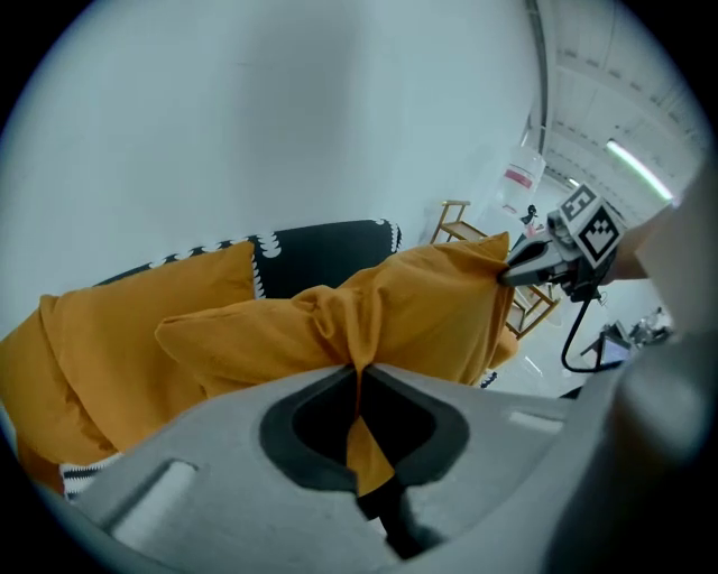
- the orange cloth seen at 357,371 camera range: 4.0 in
